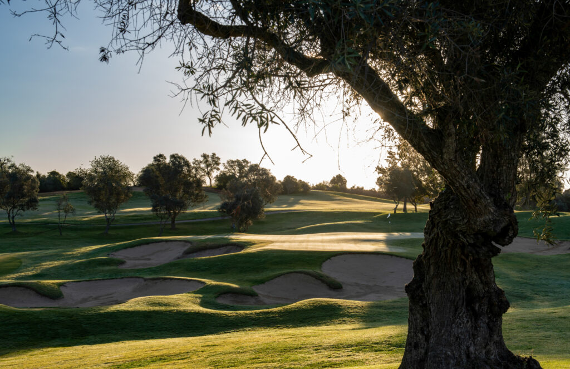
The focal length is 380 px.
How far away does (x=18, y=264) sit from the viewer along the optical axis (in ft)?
92.5

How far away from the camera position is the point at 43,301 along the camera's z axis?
17.8 metres

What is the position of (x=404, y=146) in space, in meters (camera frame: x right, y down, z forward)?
(2.21, -0.70, 7.07)

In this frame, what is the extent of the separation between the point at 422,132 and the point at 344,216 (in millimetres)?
56670

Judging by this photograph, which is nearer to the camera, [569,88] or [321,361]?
[569,88]

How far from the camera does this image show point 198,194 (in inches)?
2362

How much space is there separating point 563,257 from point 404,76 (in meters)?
27.8

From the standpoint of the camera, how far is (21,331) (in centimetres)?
1302

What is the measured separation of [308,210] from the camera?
68.6 meters

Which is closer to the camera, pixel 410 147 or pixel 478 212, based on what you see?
pixel 478 212

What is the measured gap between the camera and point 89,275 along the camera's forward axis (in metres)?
23.4

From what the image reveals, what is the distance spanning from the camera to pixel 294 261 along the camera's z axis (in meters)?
23.5

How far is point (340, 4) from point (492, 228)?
12.7 feet

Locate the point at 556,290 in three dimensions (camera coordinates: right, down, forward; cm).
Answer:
(1288, 505, 1825)

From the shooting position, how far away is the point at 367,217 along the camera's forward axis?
58906 millimetres

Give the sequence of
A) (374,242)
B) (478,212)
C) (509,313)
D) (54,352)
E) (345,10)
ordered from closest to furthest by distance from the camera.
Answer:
(345,10), (478,212), (54,352), (509,313), (374,242)

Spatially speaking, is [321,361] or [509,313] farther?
[509,313]

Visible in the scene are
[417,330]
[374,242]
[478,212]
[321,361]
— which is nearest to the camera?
[478,212]

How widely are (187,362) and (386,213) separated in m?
54.1

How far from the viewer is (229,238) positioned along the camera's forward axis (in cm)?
3259

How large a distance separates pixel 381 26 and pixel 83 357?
10655 mm

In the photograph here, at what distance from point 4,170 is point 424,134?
228 ft

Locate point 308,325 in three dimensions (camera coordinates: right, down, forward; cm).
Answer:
(81, 497, 1350)
